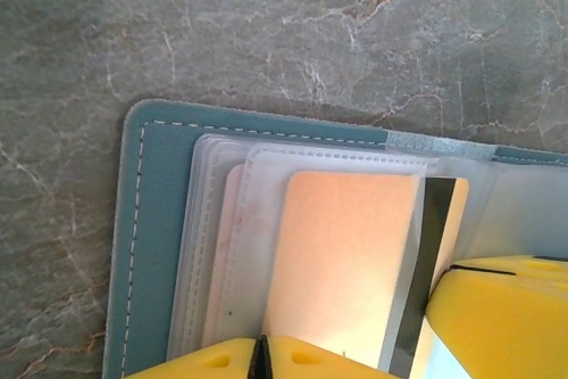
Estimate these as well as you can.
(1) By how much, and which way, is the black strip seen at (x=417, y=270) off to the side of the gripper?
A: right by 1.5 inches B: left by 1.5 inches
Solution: A: right by 1.5 inches
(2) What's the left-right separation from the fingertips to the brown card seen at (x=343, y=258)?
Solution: right by 0.7 inches
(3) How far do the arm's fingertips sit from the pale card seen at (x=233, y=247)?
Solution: 1.0 inches
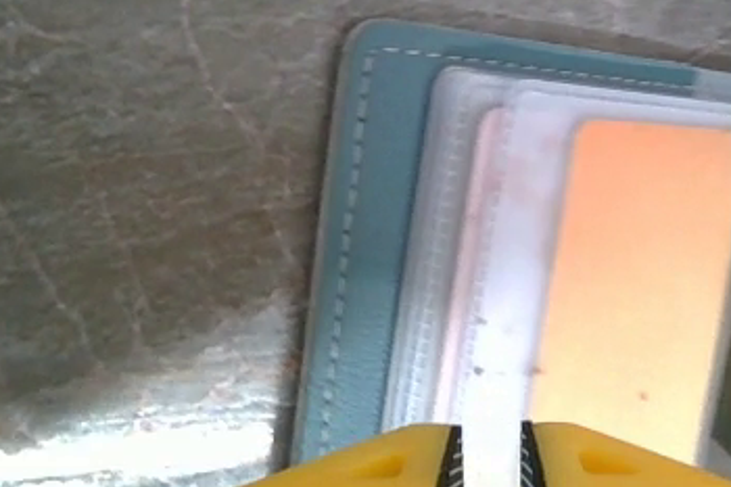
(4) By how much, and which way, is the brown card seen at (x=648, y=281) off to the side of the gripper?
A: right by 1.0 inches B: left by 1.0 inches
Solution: A: right by 1.0 inches
